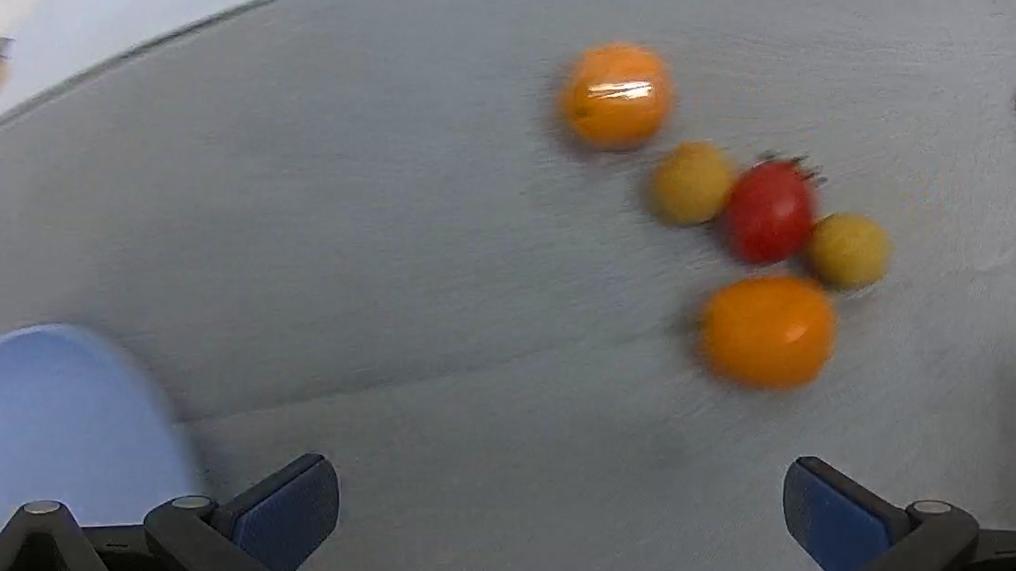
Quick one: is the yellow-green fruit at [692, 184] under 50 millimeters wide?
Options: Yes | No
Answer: Yes
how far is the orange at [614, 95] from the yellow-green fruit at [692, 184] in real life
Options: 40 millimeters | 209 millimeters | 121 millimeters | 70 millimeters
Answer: 40 millimeters
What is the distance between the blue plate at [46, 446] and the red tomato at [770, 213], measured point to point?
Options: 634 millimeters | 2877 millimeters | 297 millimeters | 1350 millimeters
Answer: 297 millimeters
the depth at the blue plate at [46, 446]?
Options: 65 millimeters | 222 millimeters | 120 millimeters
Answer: 222 millimeters
